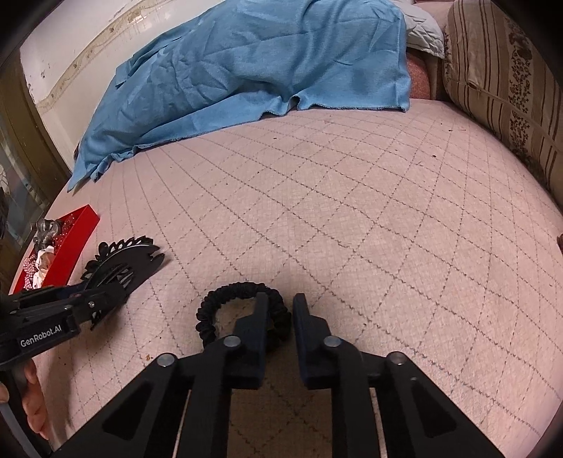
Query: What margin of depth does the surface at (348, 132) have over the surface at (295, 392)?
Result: My estimate is 15.6 centimeters.
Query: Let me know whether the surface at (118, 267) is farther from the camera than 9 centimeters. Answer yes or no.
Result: Yes.
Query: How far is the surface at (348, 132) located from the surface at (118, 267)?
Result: It's about 30.4 centimeters.
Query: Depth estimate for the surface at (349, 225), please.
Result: That's 16.0 centimeters.
